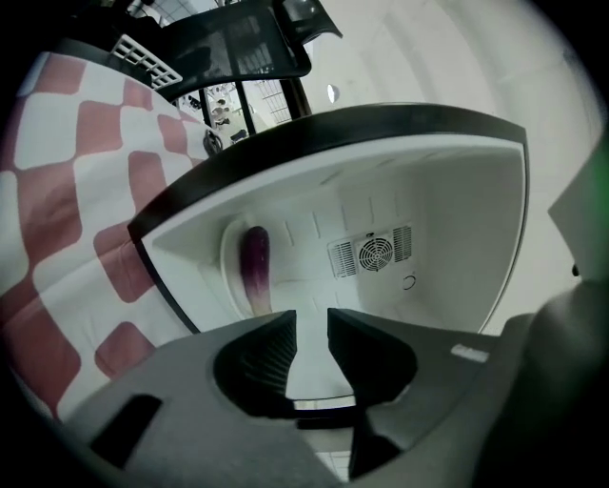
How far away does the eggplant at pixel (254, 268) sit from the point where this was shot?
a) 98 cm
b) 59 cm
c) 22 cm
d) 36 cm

c)

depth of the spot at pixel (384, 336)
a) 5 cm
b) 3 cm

a)

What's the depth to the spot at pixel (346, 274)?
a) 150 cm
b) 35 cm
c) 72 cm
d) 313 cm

b)

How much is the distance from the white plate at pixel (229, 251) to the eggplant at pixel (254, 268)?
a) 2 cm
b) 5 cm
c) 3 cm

b)

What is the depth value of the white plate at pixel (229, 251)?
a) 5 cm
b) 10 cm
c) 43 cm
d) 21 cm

d)

